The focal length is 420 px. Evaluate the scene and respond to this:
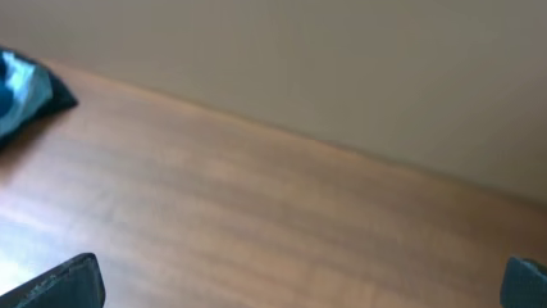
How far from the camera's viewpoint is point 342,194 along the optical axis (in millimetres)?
779

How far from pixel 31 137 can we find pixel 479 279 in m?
0.840

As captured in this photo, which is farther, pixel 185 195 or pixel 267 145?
pixel 267 145

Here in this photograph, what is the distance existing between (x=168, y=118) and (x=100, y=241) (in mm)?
304

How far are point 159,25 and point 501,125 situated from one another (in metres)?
0.667

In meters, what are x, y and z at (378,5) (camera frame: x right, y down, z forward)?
(0.166, -0.234, 0.630)

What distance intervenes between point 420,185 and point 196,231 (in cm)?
43.6

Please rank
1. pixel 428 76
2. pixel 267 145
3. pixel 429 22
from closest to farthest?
1. pixel 429 22
2. pixel 428 76
3. pixel 267 145

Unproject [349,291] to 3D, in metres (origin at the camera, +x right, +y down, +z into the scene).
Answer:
(0.117, 0.209, 0.642)

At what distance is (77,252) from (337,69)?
0.512 meters

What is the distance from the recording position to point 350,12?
65.6 centimetres

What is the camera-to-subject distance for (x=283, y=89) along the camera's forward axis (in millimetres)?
819

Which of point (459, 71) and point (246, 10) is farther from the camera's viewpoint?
point (246, 10)

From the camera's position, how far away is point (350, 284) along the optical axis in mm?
650

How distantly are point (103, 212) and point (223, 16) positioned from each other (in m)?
0.392

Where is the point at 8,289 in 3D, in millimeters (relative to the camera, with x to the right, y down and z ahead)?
(-359, 183, 612)

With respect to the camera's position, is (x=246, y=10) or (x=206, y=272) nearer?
(x=206, y=272)

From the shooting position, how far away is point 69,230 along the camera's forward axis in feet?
2.239

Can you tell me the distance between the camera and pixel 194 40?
0.810 meters

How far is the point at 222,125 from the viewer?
88.5 cm

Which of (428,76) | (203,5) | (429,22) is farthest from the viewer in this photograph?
(203,5)

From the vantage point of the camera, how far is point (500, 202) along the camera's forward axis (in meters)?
0.794

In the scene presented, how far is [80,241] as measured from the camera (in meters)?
0.669
